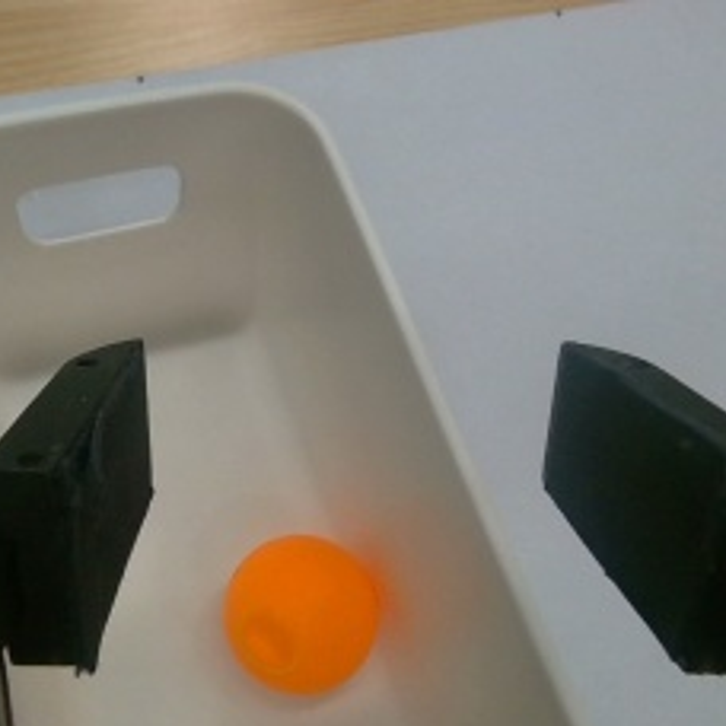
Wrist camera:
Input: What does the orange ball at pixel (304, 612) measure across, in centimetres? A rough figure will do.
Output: 4
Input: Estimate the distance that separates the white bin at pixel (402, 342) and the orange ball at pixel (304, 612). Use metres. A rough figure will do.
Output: 0.09
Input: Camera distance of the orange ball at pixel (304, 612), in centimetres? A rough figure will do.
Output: 19
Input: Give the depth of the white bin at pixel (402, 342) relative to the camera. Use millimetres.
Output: 138
